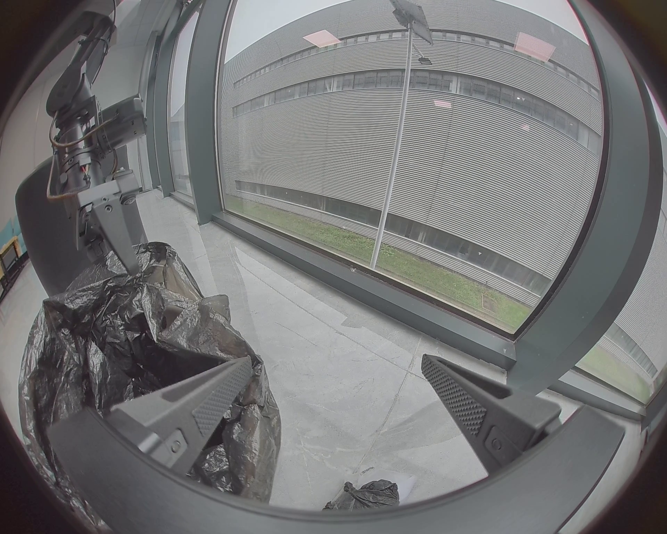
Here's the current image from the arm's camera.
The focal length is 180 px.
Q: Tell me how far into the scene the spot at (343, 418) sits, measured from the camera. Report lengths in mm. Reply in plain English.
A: Depth: 247 mm.
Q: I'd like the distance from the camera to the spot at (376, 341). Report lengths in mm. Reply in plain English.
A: The depth is 382 mm.
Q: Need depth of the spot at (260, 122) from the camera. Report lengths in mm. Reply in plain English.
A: Estimated at 541 mm.
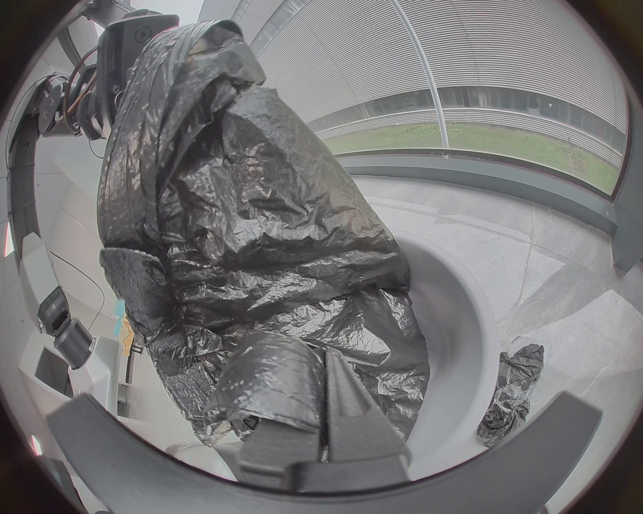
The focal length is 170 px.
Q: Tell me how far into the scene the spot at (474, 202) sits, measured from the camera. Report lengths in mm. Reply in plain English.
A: Depth: 316 mm.
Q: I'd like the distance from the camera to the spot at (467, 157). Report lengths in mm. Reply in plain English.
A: The depth is 328 mm.
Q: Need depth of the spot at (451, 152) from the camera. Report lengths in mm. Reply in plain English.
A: Estimated at 357 mm.
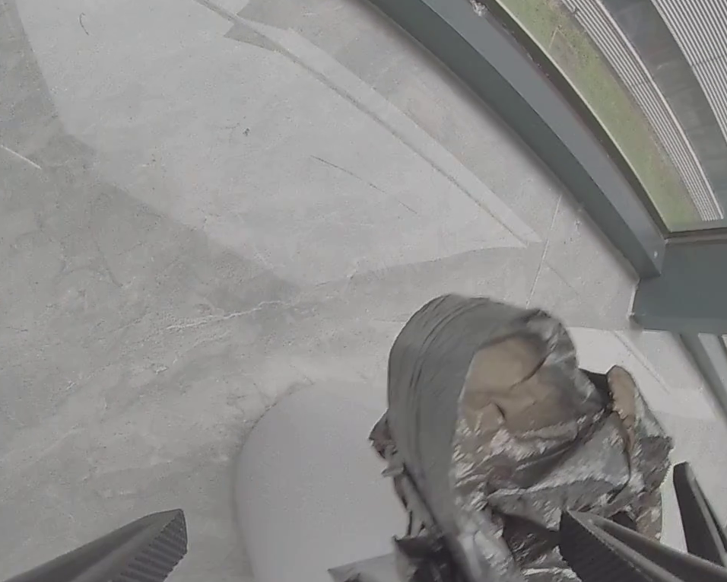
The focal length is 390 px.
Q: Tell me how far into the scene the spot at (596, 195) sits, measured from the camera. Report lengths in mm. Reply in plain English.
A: Depth: 486 mm.
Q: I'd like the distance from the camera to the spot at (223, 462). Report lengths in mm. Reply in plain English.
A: The depth is 298 mm.
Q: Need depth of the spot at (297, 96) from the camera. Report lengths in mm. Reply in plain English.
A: Estimated at 331 mm.
